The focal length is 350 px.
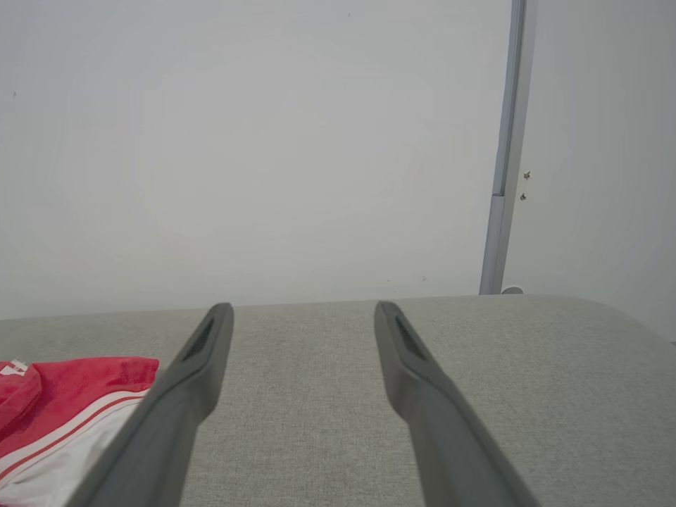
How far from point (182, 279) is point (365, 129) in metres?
0.426

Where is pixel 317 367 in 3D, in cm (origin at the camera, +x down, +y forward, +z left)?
(11.6, 35.6, 2.0)

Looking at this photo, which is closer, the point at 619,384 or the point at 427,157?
the point at 619,384

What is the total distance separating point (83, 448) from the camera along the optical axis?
0.231m

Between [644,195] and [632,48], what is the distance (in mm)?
260

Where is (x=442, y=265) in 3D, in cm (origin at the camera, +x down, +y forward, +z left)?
(2.2, 66.4, -18.8)

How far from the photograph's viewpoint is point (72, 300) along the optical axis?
0.636m

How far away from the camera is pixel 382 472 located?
10.04 inches

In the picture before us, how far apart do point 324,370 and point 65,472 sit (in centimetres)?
22.3

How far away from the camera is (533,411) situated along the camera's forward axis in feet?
0.996

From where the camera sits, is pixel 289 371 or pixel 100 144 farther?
pixel 100 144

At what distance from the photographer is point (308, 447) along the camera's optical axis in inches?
10.69

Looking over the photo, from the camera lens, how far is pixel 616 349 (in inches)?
15.15

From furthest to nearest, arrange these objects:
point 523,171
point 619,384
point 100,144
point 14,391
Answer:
point 523,171
point 100,144
point 619,384
point 14,391

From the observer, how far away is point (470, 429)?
0.069 meters

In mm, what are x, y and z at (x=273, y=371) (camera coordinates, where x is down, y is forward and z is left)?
(120, 350, 65)

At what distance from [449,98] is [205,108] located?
1.255 ft

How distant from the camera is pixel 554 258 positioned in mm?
737

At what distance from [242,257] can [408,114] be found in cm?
36.9

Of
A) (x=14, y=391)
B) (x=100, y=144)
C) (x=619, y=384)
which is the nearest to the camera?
(x=14, y=391)

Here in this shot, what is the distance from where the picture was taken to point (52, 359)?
0.375 meters

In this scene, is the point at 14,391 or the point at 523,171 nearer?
the point at 14,391

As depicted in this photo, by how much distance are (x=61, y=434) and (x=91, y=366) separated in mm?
65
